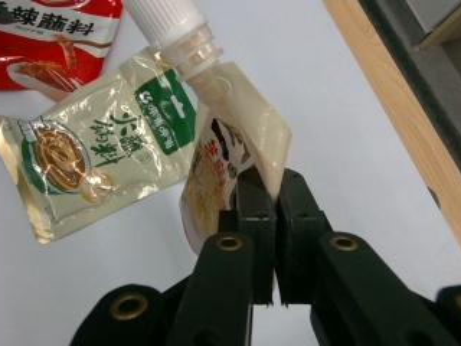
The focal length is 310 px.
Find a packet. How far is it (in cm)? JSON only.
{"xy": [100, 153], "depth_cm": 29.2}
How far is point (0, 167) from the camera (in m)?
0.282
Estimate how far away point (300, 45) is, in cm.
41.4
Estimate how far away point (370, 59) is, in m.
0.463
